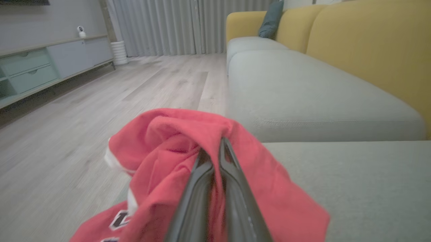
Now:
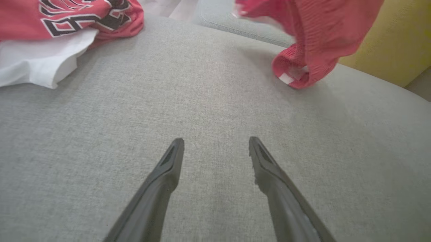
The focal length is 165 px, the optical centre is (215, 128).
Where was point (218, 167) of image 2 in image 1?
out of view
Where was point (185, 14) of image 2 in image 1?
[215, 86]
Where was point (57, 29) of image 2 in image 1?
out of view
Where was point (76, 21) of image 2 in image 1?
out of view
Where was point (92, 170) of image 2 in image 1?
out of view
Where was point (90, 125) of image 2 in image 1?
out of view
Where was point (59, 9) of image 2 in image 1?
out of view
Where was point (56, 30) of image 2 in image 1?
out of view
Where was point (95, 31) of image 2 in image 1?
out of view
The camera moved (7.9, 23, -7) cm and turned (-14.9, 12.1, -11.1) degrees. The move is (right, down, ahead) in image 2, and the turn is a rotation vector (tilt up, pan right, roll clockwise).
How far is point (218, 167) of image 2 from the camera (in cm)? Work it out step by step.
Match in image 1: out of view, so can't triangulate
Depth ~ 15.1 cm
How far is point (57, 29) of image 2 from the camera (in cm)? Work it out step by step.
Match in image 1: out of view, so can't triangulate
Depth ~ 17.3 cm
